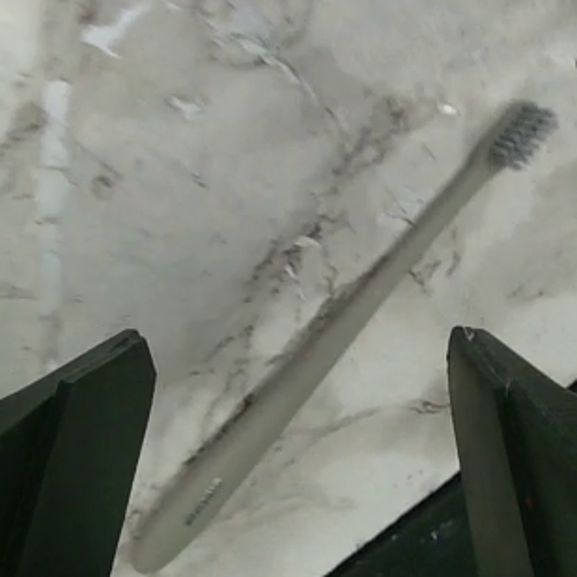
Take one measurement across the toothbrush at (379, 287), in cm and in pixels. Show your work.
Physical span ≈ 18.8 cm
Edge pixels: (134, 566), (539, 107)
Apparent span = √((539 − 134)² + (566 − 107)²) = 612 px
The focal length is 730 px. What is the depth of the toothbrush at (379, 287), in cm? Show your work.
Depth = focal length × physical span / apparent span = 730 × 18.8 / 612 = 22.4 cm
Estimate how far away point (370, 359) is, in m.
0.23
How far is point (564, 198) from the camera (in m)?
0.23
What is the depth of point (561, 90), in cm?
21.5
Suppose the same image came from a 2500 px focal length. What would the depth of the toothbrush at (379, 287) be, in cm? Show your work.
Depth = focal length × physical span / apparent span = 2500 × 18.8 / 612 = 76.8 cm
